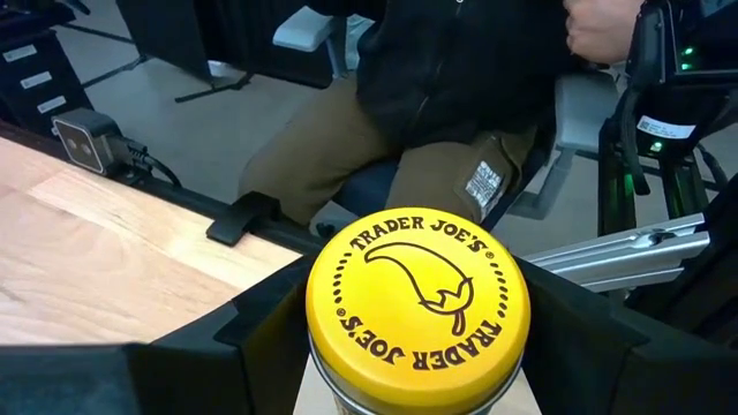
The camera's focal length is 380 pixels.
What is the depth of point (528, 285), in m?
0.085
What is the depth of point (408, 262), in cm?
8.3
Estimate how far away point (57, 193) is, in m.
0.318
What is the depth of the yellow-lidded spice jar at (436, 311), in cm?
7.6
